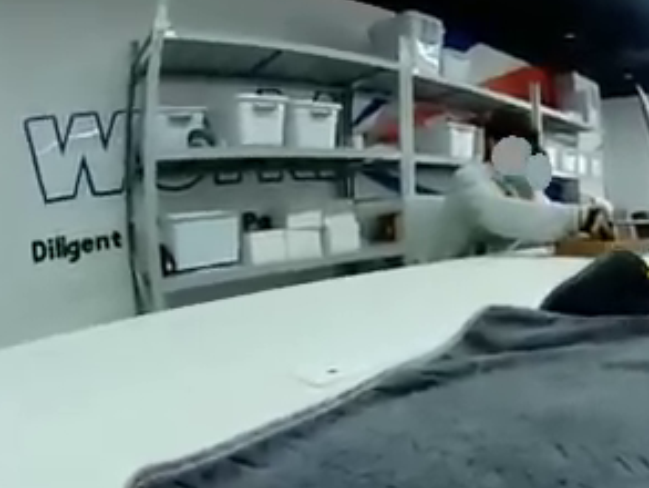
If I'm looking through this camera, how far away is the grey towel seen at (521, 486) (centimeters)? about 19.9 cm
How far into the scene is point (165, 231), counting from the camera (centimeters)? about 229.8 cm
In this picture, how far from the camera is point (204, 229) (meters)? about 2.330 m
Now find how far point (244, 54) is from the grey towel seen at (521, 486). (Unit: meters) about 2.508 m
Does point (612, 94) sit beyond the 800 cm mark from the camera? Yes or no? no
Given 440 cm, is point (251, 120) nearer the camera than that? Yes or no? yes
